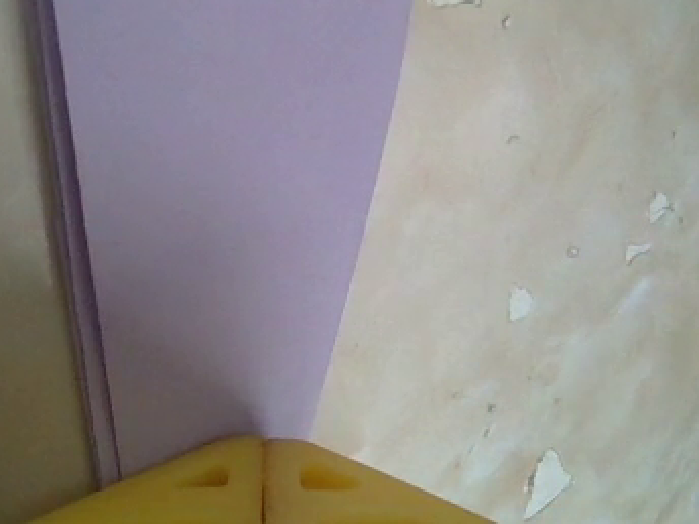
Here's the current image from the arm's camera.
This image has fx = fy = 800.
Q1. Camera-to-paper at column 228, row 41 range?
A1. 78 millimeters

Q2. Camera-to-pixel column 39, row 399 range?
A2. 73 millimeters

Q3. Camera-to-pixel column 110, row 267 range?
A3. 75 millimeters

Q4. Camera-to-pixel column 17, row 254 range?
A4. 68 millimeters

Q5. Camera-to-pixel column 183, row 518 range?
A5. 73 millimeters

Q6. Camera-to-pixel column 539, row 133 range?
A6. 125 millimeters

